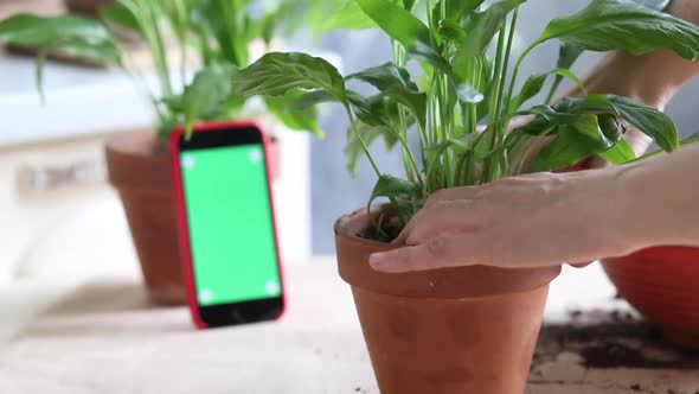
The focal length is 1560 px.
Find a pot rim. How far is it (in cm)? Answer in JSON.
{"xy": [424, 279], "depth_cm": 84.1}
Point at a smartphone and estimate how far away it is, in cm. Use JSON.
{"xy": [228, 224], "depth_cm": 110.3}
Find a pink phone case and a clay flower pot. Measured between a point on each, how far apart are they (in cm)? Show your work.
Pink phone case: at (184, 211), depth ~ 109.2 cm
Clay flower pot: at (153, 209), depth ~ 113.6 cm
Offset in the image plane ~ 2.7 cm
Depth offset = 113.6 - 109.2 = 4.4 cm
Total distance = sqrt(offset in the image plane**2 + depth offset**2) = sqrt(2.7**2 + 4.4**2) = 5.2 cm
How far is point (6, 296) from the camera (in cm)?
119.2
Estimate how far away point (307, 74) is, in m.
0.859
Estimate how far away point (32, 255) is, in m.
1.410
